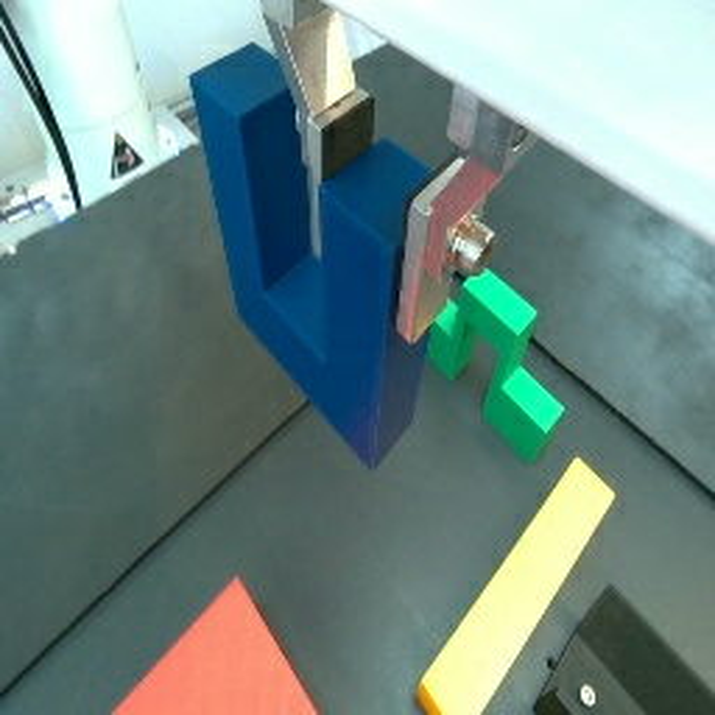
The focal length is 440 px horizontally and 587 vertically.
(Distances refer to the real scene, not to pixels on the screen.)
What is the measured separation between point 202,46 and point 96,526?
709 mm

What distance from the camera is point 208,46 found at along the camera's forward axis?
2.665 ft

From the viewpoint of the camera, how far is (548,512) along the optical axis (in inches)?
13.98

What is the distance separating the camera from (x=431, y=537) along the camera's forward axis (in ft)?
1.26

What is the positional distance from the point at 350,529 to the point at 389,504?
0.04 m

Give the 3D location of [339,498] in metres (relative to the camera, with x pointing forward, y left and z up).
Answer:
(0.400, 0.009, -0.095)

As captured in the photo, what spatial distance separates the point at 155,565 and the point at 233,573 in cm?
6.8

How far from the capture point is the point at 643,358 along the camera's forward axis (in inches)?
16.78

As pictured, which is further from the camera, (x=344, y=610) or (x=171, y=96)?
(x=171, y=96)

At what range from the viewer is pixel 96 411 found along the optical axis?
34.5 centimetres

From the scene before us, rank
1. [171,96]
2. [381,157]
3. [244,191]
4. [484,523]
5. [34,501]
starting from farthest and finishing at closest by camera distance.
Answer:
[171,96] > [484,523] > [34,501] > [244,191] > [381,157]

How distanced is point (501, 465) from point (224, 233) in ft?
1.03

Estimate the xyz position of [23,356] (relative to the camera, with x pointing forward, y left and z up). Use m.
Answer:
(0.321, 0.241, 0.003)

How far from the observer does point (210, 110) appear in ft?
0.56

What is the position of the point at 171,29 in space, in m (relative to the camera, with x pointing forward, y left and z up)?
(0.749, 0.306, 0.430)

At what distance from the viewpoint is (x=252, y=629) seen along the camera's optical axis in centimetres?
29.5

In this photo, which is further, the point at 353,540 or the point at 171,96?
the point at 171,96

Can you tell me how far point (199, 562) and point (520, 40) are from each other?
0.38m

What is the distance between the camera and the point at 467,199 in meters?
0.12

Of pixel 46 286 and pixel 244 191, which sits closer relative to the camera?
pixel 244 191

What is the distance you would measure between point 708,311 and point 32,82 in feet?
2.07

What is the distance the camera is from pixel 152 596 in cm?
35.8

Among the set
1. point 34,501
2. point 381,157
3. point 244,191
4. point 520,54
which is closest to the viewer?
point 520,54
